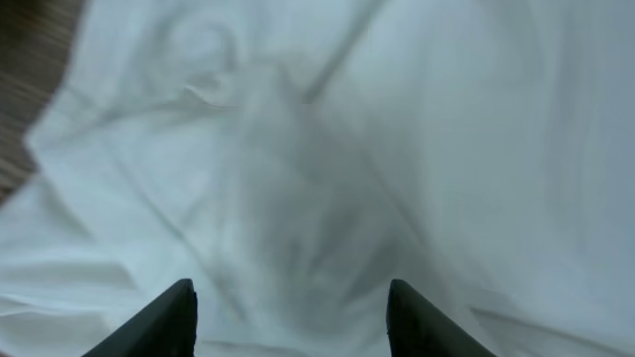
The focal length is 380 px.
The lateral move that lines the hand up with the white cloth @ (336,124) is 1.7 cm right.
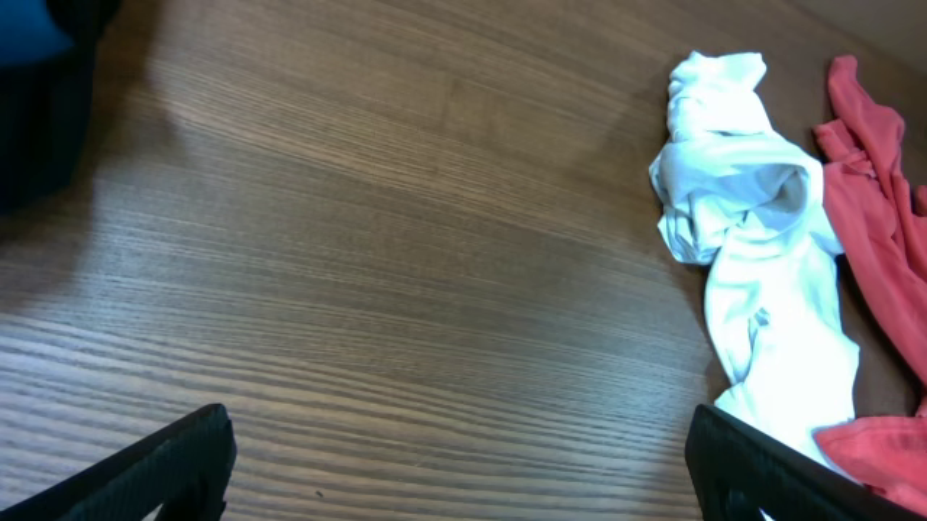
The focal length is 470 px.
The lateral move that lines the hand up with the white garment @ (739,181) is 21.6 cm right.
